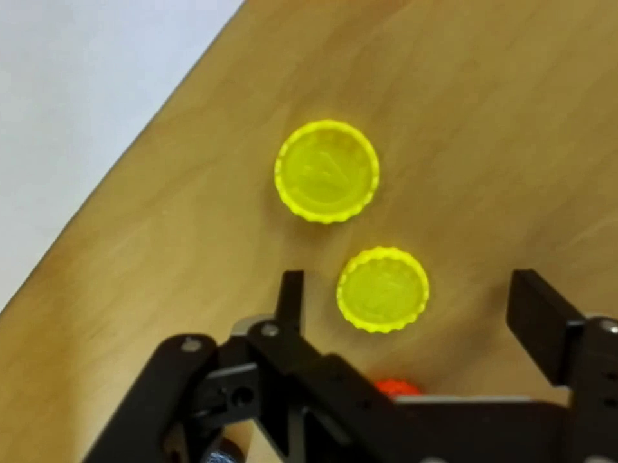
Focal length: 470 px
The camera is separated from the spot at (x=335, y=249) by 16 centimetres.
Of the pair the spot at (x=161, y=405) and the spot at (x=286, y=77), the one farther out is the spot at (x=286, y=77).
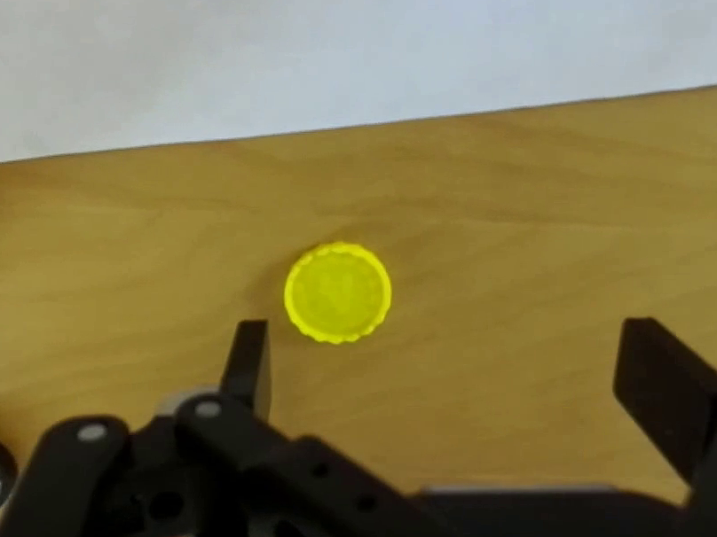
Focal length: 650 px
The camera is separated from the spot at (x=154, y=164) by 18 centimetres.
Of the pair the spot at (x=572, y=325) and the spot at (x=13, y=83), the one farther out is the spot at (x=572, y=325).
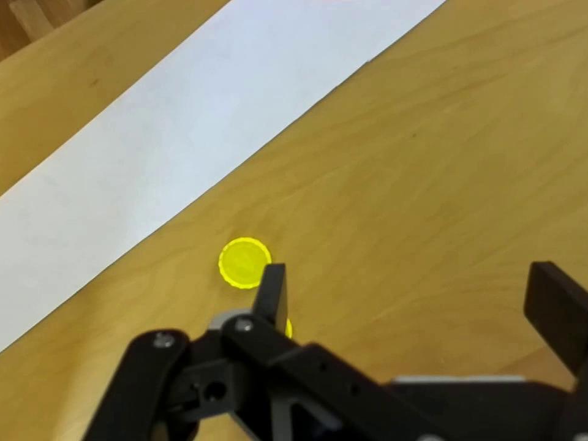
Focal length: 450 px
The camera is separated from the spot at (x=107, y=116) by 27 centimetres.
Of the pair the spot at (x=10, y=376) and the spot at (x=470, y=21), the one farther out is the spot at (x=10, y=376).
